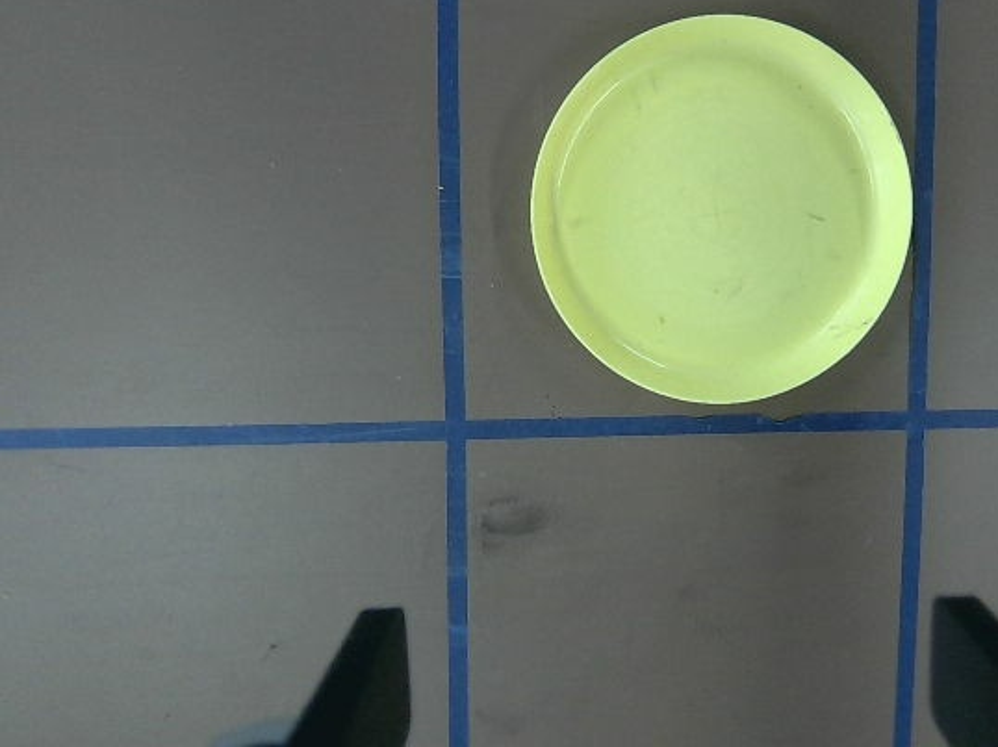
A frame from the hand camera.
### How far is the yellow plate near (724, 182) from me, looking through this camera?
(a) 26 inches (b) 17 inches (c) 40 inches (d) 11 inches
b

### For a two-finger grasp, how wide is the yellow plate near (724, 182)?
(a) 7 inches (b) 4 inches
a

